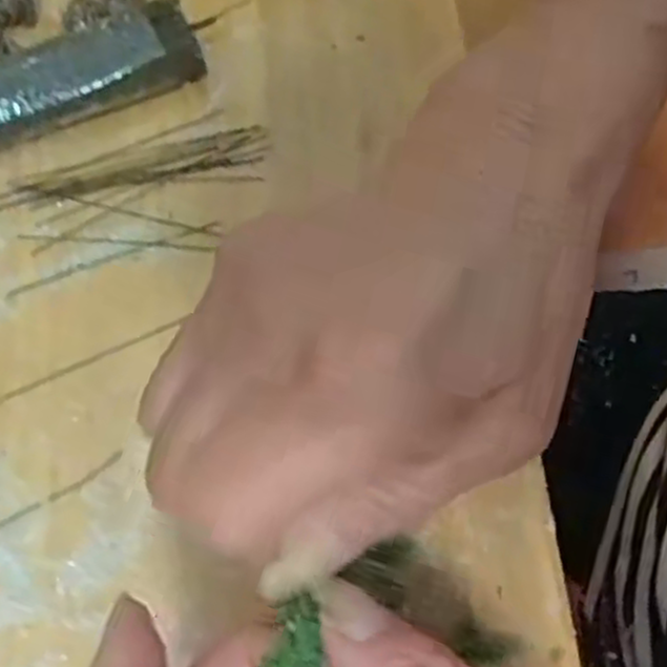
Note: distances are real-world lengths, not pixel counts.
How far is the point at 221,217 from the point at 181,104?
0.200 ft

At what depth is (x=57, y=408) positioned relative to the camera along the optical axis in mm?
299

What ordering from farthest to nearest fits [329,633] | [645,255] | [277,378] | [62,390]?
[645,255] > [62,390] > [329,633] > [277,378]

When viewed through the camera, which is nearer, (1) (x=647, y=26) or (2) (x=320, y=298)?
(2) (x=320, y=298)

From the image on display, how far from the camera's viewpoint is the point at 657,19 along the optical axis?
0.615 ft

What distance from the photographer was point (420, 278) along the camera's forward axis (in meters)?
0.16

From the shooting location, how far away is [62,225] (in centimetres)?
32.6

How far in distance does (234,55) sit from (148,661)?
0.899 feet

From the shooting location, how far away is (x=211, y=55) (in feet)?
1.18

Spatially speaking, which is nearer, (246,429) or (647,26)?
(246,429)

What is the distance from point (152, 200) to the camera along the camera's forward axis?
0.33 meters

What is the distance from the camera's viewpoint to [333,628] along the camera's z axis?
0.586 ft

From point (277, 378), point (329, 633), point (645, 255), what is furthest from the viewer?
point (645, 255)

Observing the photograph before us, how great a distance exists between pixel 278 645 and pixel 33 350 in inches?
6.89

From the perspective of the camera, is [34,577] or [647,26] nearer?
[647,26]

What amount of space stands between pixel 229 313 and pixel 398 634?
3.13 inches

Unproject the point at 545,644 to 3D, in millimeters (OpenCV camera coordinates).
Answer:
(70, 103, 266)

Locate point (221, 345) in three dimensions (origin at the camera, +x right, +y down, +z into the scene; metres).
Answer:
(-0.024, 0.002, 0.168)

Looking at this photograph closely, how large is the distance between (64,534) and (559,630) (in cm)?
17.2

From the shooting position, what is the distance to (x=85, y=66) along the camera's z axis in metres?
0.33

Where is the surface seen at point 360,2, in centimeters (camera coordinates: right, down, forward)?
(1.3, -15.5, 37.1)

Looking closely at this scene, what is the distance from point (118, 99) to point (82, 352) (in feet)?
0.36

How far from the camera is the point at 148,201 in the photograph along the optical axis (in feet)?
1.09
